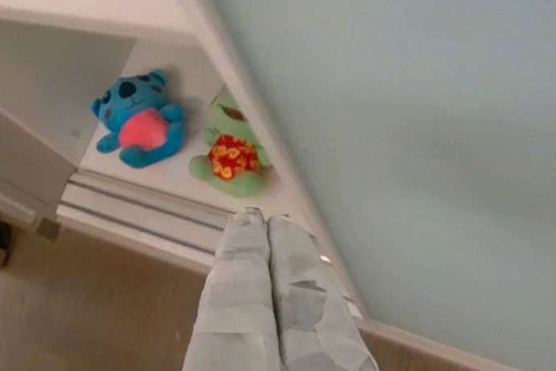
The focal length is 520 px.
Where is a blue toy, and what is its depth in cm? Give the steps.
Pixel: (142, 118)
Endpoints: (128, 77), (148, 165)
Span in pixels = sqrt((148 - 128)^2 + (165 - 77)^2) = 90 px
Real span ≈ 16.0 cm
Distance = focal length * real span / span in pixels = 520 * 16.0 / 90 = 92.4 cm
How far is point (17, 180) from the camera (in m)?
0.896
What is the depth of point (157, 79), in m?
0.904
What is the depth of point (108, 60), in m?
0.954
